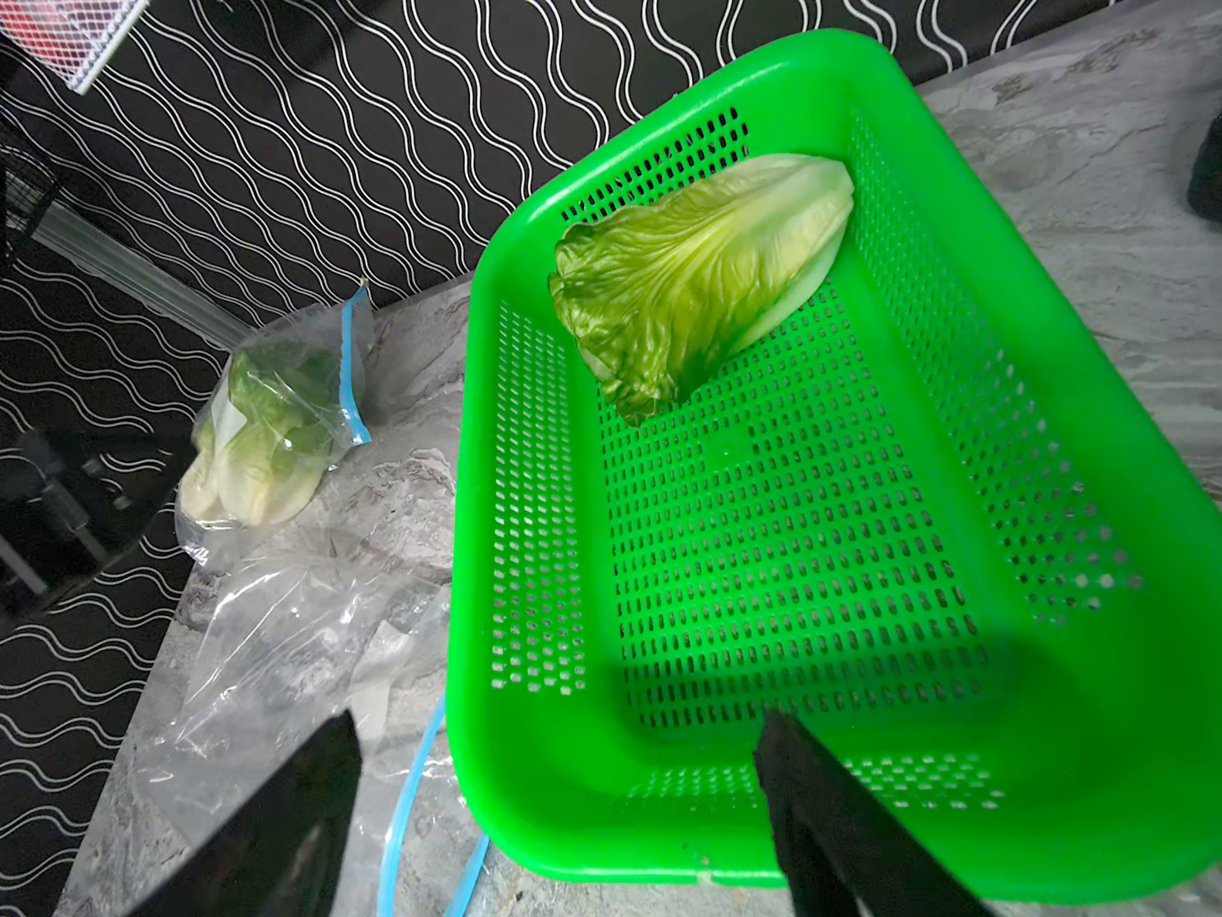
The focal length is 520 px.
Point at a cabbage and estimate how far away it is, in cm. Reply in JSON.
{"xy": [685, 275], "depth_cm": 26.4}
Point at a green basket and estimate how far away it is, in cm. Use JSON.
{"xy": [911, 542], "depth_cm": 24.0}
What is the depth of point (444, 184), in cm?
51.7
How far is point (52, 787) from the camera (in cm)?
57.2
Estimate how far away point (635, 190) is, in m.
0.348
